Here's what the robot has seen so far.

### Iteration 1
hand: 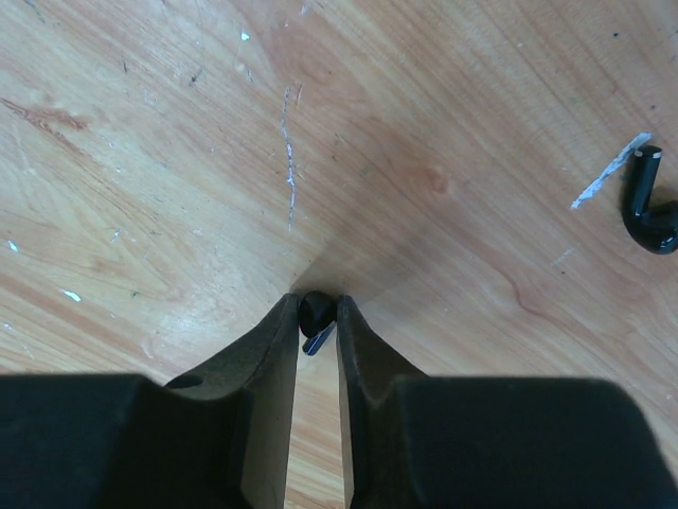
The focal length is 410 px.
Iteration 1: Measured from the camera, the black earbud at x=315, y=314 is 143 millimetres away.
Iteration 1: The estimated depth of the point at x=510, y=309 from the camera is 147 millimetres.

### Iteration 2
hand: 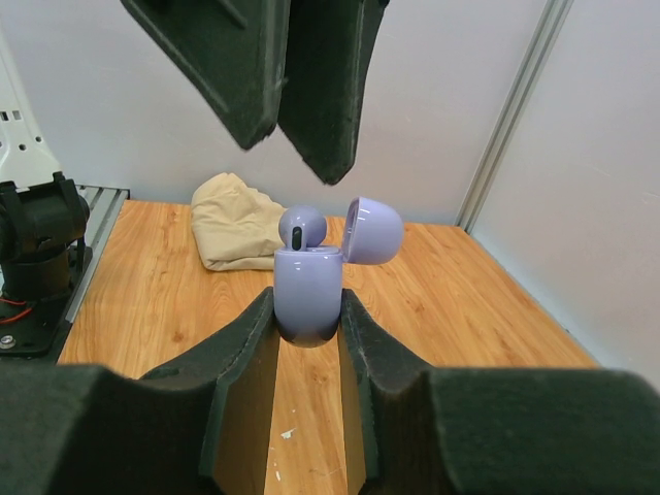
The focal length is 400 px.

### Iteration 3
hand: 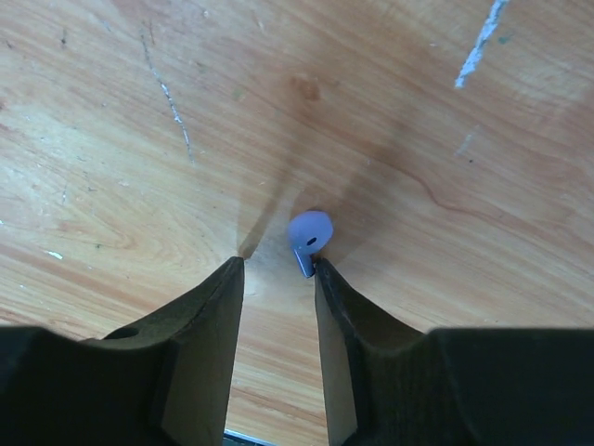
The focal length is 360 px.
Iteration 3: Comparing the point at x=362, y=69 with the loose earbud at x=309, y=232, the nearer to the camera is the point at x=362, y=69.
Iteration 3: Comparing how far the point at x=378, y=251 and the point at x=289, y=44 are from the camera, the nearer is the point at x=289, y=44.
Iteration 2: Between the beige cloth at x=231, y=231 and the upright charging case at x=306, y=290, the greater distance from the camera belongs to the beige cloth.
